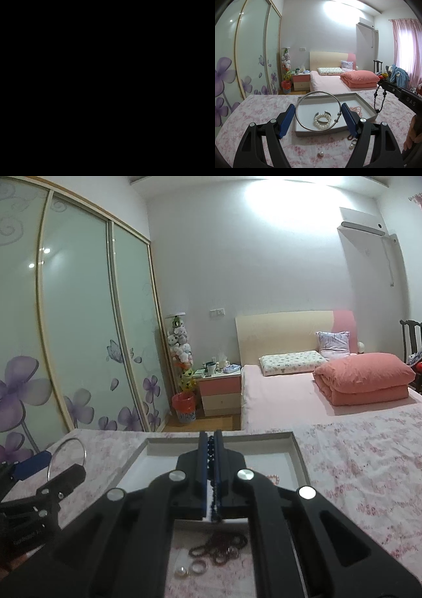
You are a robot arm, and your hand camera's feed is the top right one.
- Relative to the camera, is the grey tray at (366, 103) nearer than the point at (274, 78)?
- Yes
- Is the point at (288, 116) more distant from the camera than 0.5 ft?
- No
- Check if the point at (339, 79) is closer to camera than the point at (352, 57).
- Yes
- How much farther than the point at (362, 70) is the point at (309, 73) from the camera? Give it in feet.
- Approx. 2.0 ft
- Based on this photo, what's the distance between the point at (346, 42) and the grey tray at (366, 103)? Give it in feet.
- Approx. 7.9 ft
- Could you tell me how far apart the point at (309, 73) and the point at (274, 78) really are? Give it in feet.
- Approx. 3.0 ft
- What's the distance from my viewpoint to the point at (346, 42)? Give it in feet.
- Approx. 7.2 ft
